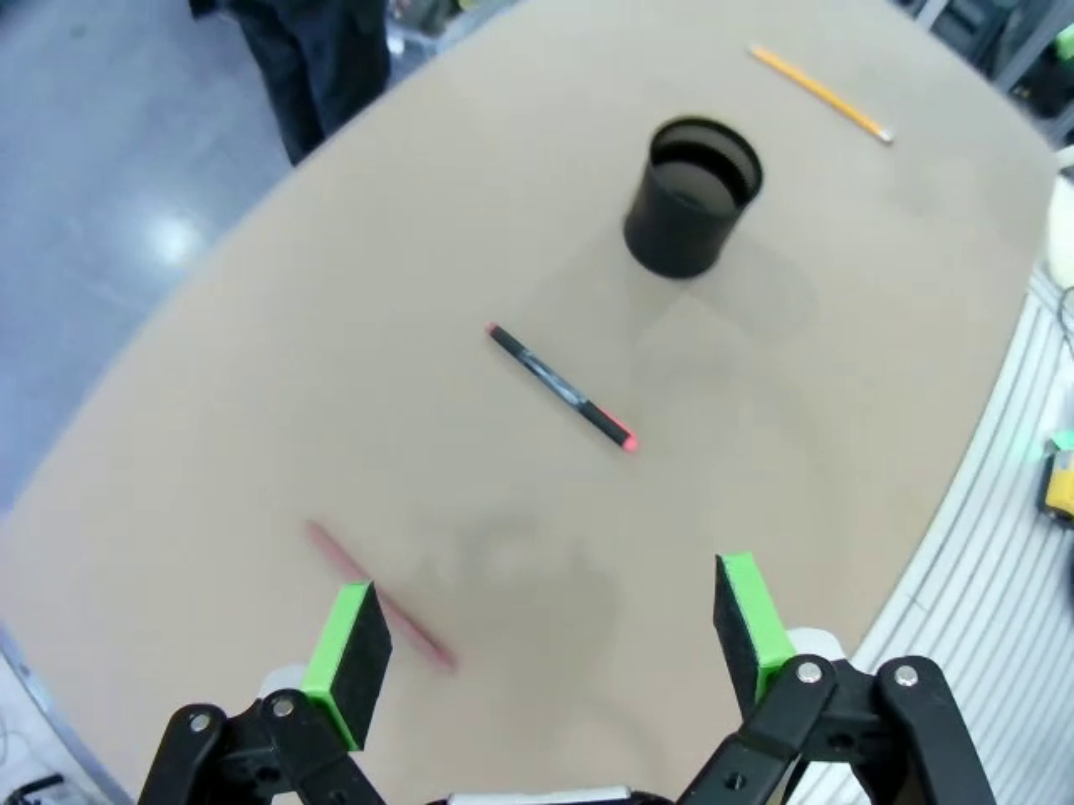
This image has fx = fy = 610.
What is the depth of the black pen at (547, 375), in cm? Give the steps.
True span ≈ 13.9 cm
Edges: (486, 326), (635, 447)
Span in pixels = √((635 − 486)² + (447 − 326)²) = 192 px
Distance from the camera = focal length × true span / span in pixels = 610 × 13.9 / 192 = 44.2 cm
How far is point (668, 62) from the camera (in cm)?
52.3
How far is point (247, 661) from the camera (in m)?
0.387
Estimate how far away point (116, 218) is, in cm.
149.7
